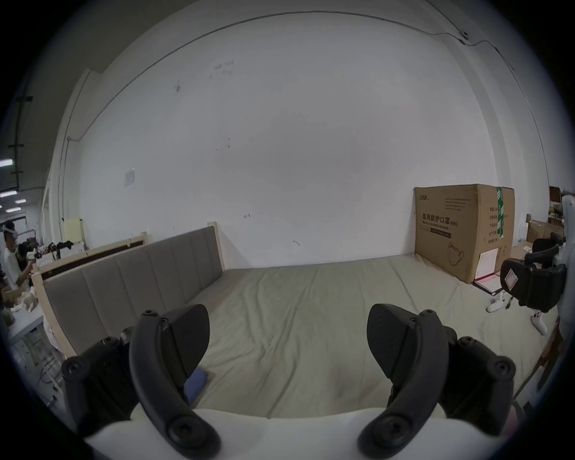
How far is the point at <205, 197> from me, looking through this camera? About 119.9 cm from the camera.
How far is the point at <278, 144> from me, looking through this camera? About 108.0 cm from the camera.
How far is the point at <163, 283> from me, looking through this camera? About 62.6 cm from the camera.
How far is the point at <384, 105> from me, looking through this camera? About 92.6 cm from the camera.
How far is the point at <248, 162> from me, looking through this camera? About 112.3 cm from the camera.
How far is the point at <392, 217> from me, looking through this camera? About 107.3 cm from the camera.
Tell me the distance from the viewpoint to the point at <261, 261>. I'd estimate 123.0 cm.
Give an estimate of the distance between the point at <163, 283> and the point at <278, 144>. Somewhere around 108.2 cm.
